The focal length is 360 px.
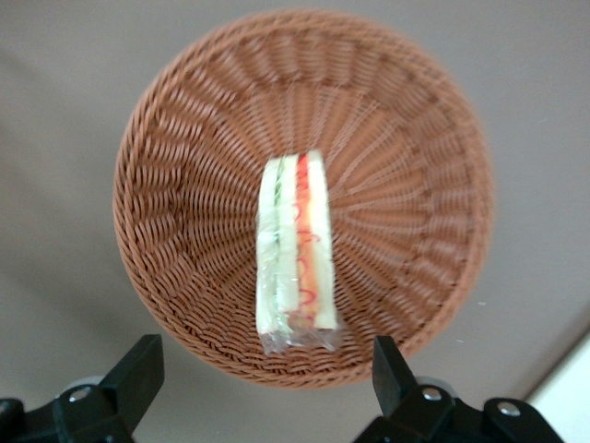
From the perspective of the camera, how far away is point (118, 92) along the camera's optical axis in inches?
12.37

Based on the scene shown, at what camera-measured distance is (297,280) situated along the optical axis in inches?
8.79

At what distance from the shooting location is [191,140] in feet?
0.989

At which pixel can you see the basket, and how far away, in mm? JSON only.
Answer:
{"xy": [185, 138], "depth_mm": 297}

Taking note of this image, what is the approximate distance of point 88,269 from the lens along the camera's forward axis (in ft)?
1.137

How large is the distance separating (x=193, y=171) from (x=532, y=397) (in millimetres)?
392

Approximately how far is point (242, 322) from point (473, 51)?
1.004 feet

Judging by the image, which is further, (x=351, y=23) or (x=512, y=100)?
(x=512, y=100)

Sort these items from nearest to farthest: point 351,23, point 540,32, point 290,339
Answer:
point 290,339
point 351,23
point 540,32

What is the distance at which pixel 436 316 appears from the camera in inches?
11.15

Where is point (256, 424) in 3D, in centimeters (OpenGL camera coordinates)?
(-4.3, -20.7, -37.2)

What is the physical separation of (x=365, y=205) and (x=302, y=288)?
12.2cm

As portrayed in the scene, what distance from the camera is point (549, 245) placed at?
1.065 ft

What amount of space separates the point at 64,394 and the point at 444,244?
271 millimetres

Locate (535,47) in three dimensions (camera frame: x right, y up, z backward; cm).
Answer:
(19.6, 14.8, -29.4)

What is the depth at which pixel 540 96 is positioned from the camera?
0.301 meters

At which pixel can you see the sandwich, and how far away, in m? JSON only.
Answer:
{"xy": [295, 254], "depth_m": 0.231}

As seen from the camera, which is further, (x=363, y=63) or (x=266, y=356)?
(x=266, y=356)

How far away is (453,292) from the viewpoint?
0.922ft
